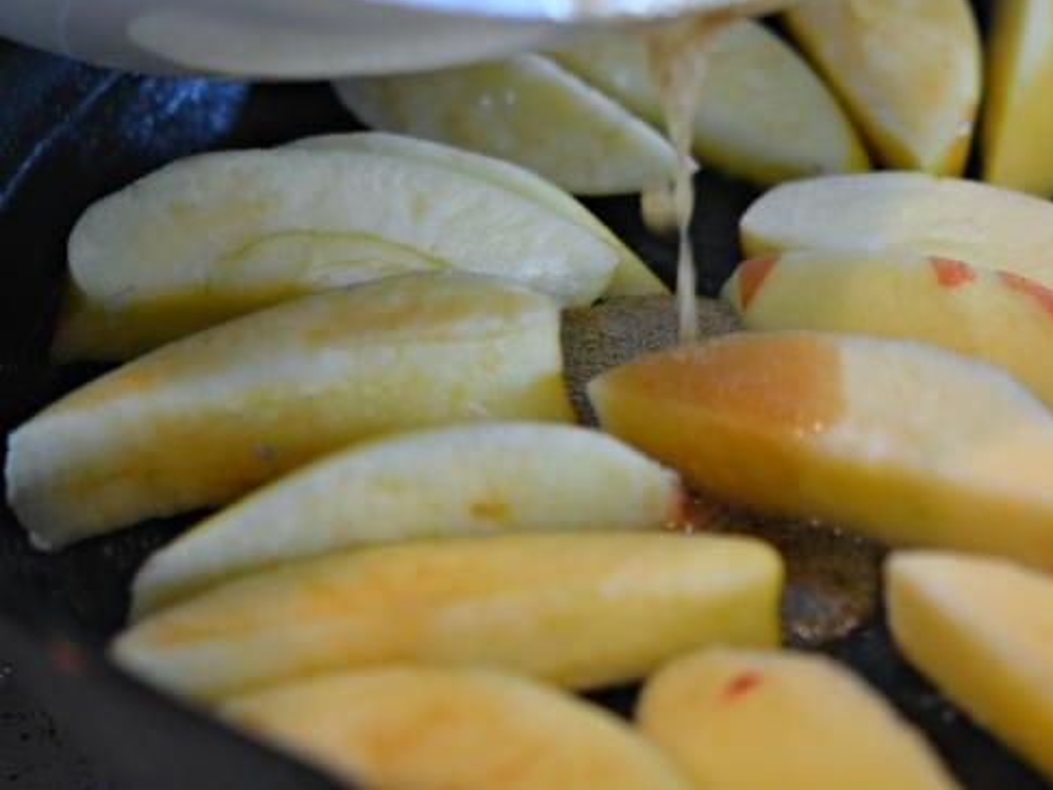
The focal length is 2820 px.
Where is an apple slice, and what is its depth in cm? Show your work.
Position in the image: (465, 610)
Edge pixels: (113, 643), (778, 584)
Size in the image = √((778 - 113)² + (643 - 584)²) = 668 px
True size ≈ 7.2 cm
Distance from the camera = focal length · true size / size in the image = 2820 · 7.2 / 668 = 30.4 cm
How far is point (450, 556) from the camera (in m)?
0.308
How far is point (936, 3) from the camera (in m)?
0.402
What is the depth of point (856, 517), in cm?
33.2
